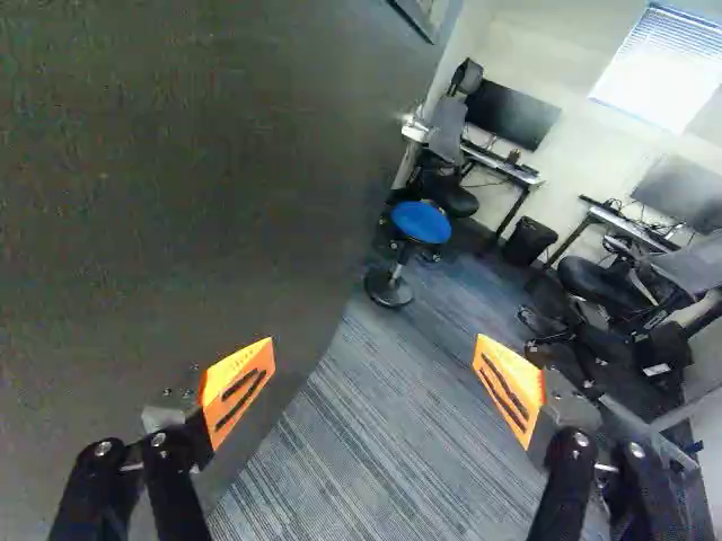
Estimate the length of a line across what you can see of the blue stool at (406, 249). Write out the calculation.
True size: about 60.9 cm
Edge pixels: (380, 304), (429, 205)
Size in pixels = sqrt((429 - 380)^2 + (304 - 205)^2) = 110 px
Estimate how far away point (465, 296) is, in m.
1.946
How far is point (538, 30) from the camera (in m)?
2.143
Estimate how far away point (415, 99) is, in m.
0.544
